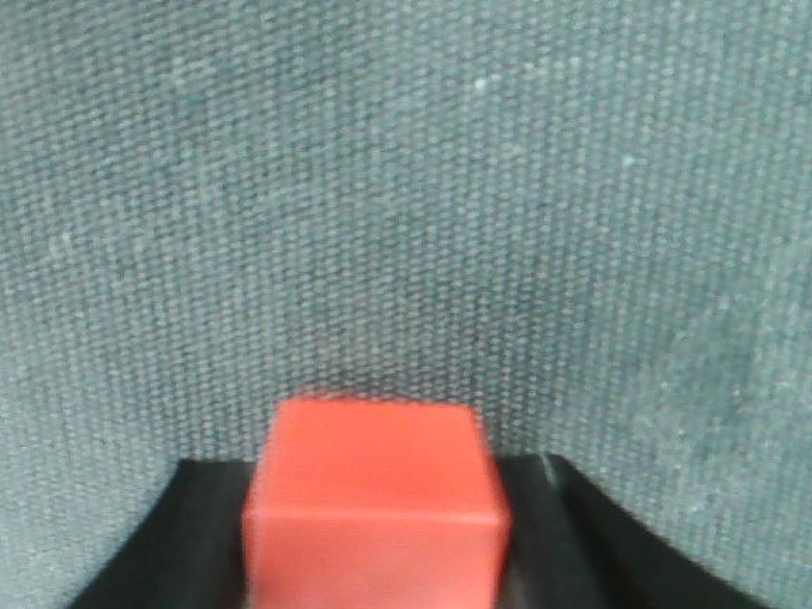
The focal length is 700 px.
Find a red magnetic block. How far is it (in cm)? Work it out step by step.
Position in the image: (378, 520)
Endpoints: (245, 537), (508, 537)
Apparent size = 508 − 245 = 263 px
Physical size ≈ 3.2 cm
Depth = focal length × physical size / apparent size = 700 × 3.2 / 263 = 8.5 cm
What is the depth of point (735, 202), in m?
0.108
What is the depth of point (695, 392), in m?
0.119
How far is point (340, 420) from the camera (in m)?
0.103
